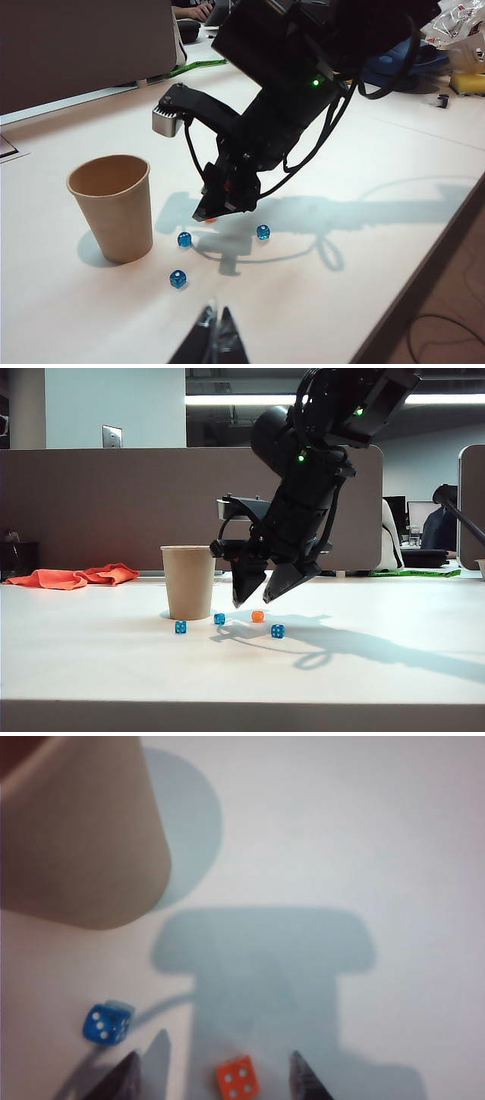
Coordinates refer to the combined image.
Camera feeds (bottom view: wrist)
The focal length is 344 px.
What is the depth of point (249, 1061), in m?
0.117
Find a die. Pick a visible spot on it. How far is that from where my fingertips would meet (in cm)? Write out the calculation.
Where the fingertips would meet: pixel (214, 1051), depth ≈ 9.6 cm
Die: pixel (237, 1078), depth ≈ 11.5 cm
Forward = object depth − fingertip depth = 11.5 − 9.6 = 1.9 cm
Right of the fingertips ≈ 0.6 cm
Down from the fingertips ≈ 1.7 cm
Total distance = √(forward² + right² + down²) = √(1.9² + 0.6² + 1.7²) = 2.6 cm
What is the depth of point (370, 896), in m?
0.142
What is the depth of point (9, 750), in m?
0.106
